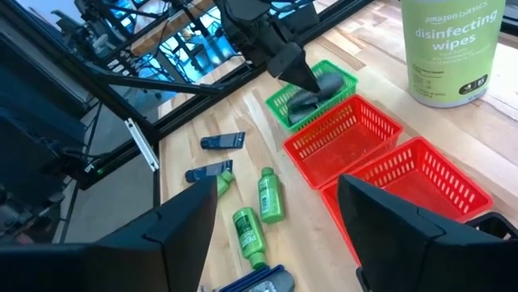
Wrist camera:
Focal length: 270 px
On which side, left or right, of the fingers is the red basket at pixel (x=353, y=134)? Right
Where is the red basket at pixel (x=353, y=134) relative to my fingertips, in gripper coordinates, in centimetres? 15.6 cm to the right; 8.8 cm down; 34.2 cm forward
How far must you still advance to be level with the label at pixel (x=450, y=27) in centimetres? 24.6 cm
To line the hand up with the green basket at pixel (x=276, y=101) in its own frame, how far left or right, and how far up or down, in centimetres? 2.7 cm to the right; 5.2 cm down
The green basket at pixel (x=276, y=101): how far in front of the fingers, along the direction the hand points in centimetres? 44.3 cm
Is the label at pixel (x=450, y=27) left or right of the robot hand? Right
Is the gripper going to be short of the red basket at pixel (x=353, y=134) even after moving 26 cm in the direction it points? Yes
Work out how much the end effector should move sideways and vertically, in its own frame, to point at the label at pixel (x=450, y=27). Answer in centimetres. 21.9 cm to the right; 7.8 cm up
